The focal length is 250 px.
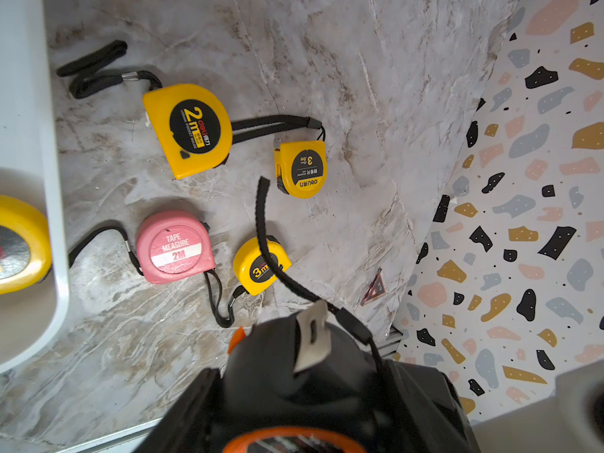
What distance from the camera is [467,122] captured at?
0.446 meters

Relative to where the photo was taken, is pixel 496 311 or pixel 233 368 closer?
pixel 233 368

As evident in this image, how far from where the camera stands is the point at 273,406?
0.067m

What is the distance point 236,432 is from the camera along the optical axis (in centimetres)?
6.6

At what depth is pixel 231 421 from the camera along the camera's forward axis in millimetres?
68

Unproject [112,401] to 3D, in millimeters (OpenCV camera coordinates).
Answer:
(-194, 168, 254)

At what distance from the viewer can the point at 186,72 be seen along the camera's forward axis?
7.89 inches

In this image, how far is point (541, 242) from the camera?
0.427 m

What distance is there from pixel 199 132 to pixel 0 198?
0.124 meters

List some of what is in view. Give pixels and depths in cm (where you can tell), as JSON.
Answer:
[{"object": "black tape measure", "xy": [296, 372], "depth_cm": 7.0}, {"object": "limp strap", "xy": [261, 220]}]

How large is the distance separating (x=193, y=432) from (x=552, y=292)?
1.850 feet

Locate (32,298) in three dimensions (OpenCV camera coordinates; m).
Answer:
(-0.180, 0.045, 0.168)

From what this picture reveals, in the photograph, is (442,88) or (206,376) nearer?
(206,376)

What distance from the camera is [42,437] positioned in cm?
22.8

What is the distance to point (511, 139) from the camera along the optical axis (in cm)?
46.1

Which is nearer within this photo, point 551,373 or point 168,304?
point 168,304

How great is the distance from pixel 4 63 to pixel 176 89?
0.088 meters

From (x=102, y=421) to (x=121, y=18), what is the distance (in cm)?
33.9
